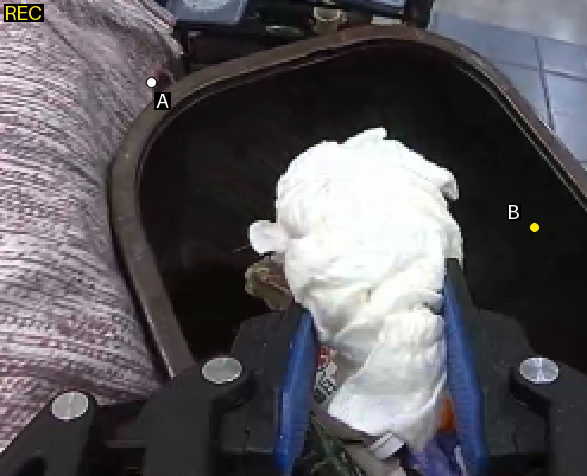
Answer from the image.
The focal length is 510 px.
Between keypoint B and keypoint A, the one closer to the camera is keypoint B.
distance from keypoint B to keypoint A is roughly 24.5 cm
